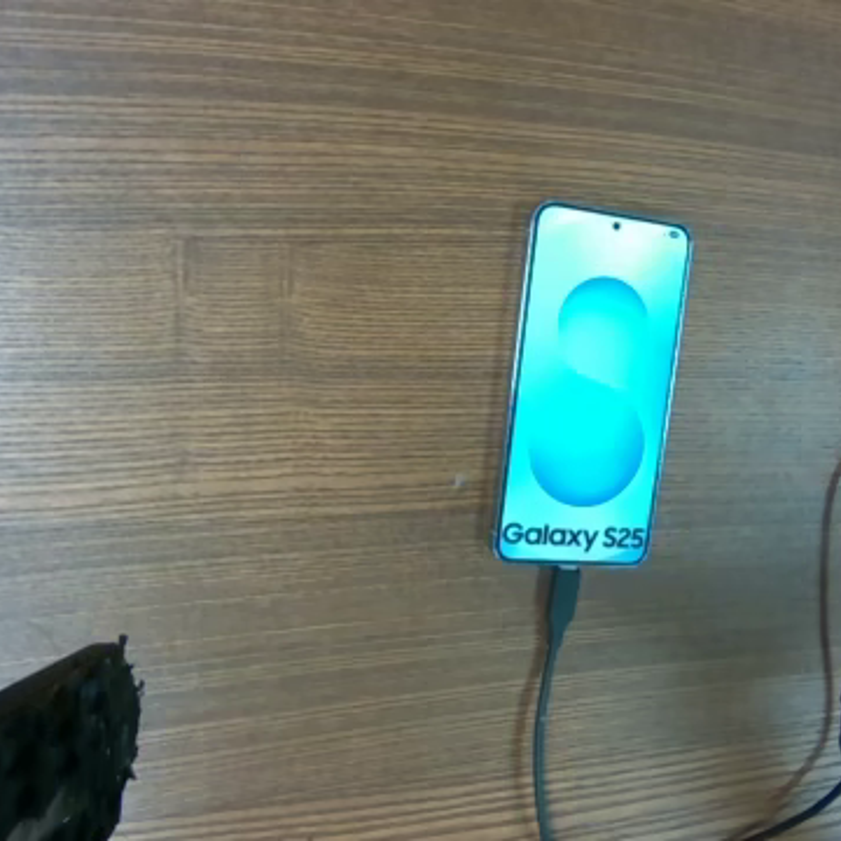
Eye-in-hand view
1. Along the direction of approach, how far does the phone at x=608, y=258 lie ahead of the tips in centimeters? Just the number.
23.5
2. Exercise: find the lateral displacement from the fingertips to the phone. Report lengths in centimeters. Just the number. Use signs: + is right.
4.3
